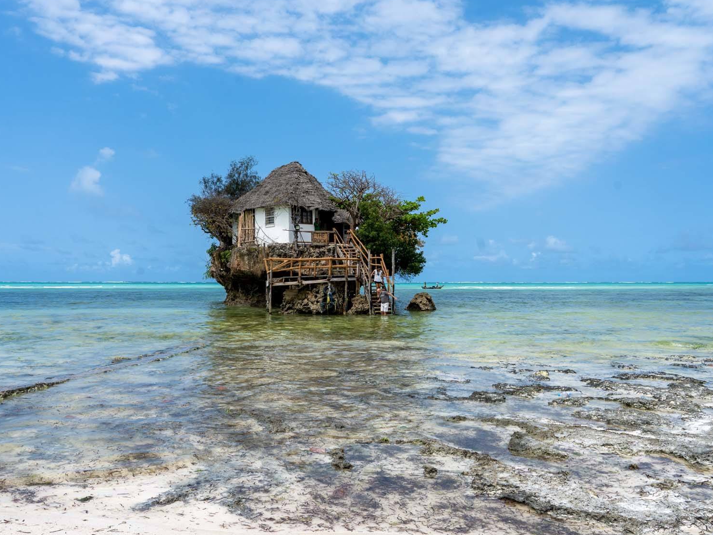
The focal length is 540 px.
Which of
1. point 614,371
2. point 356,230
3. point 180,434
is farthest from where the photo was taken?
point 356,230

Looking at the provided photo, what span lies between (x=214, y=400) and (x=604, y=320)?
2442cm

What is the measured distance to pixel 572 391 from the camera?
9.66 m

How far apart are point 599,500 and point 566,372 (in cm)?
718

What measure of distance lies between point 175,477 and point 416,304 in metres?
29.0

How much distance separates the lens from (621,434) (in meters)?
6.88

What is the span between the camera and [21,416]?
7602 mm

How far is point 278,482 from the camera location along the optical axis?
5066 mm

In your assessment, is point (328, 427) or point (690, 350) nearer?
point (328, 427)

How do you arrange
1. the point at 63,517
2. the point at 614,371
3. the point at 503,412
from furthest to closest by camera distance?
1. the point at 614,371
2. the point at 503,412
3. the point at 63,517

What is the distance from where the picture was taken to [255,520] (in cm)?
418

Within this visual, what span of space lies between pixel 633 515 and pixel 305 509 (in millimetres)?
2668

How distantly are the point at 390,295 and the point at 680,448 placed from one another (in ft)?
81.9

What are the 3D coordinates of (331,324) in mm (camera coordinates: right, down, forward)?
(-1107, 2458, 23225)

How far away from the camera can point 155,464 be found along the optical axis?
5542mm

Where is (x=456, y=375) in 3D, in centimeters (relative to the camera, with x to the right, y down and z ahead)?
(201, 220, 1112)

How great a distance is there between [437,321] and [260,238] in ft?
42.2

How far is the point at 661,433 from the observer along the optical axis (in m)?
6.93

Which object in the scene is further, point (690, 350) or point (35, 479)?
point (690, 350)

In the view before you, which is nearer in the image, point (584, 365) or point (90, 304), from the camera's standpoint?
point (584, 365)

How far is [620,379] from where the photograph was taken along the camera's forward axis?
10842 millimetres

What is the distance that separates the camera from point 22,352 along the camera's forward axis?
1473 cm

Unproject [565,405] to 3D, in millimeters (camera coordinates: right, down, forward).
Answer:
(3209, 2129, 8522)
